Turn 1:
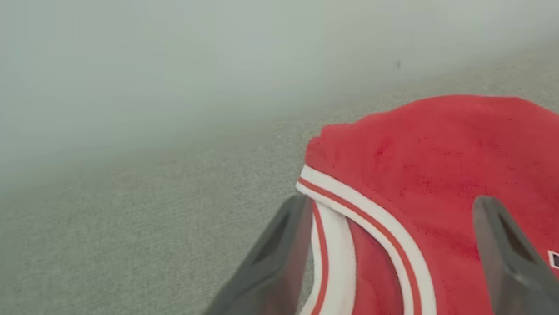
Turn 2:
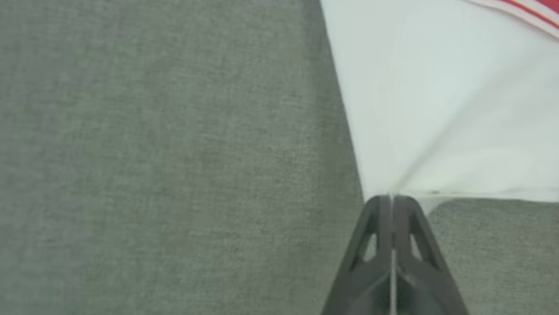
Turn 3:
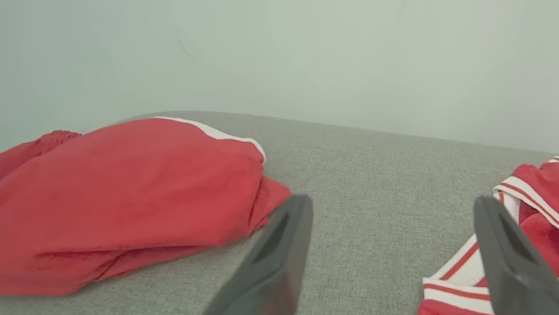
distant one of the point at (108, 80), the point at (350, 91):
point at (108, 80)
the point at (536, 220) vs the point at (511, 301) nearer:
point at (511, 301)
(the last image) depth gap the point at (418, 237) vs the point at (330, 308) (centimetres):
4.1
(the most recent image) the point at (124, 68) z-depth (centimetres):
69.3
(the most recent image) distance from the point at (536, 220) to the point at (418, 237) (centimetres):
8.8
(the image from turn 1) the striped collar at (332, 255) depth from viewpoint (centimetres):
21.6
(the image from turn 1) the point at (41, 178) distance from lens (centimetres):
48.7
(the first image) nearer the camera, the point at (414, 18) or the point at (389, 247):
point at (389, 247)
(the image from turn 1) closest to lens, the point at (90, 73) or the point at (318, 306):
point at (318, 306)
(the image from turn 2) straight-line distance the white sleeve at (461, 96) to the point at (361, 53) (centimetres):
3.9
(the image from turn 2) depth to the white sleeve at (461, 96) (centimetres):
13.8
